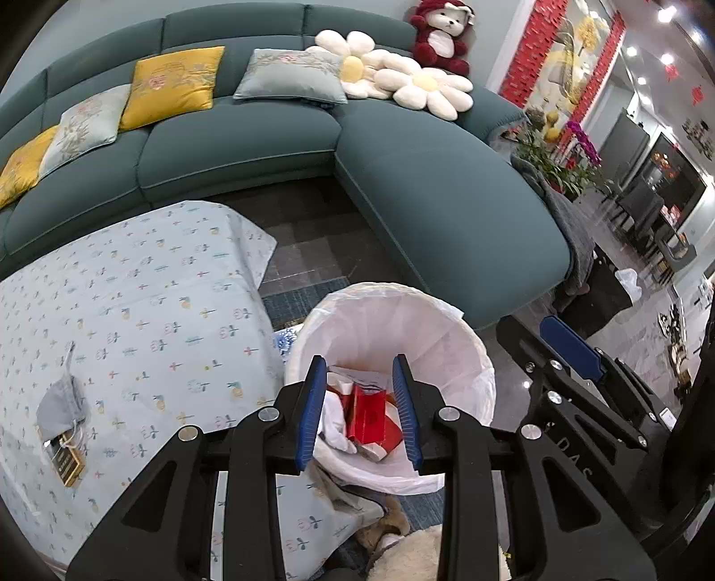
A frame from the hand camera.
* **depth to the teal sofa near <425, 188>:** 0.643 metres
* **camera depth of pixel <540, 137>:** 1.267 metres
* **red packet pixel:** <369, 414>
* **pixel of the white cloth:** <333, 427>
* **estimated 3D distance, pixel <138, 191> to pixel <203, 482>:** 0.922 metres
